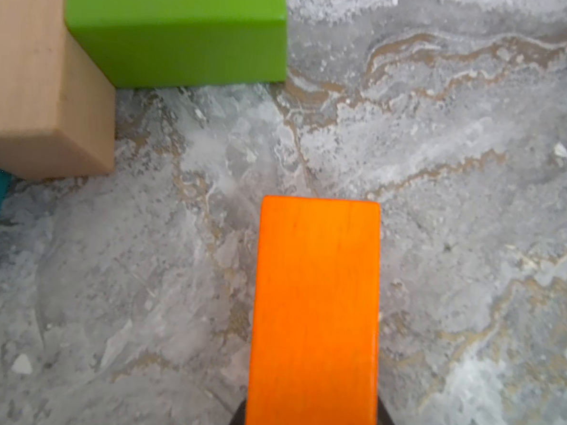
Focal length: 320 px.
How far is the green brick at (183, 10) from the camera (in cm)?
8.4
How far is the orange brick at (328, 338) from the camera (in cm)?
7.6
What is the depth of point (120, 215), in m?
0.10
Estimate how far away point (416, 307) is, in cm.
10.9
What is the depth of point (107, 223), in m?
0.10
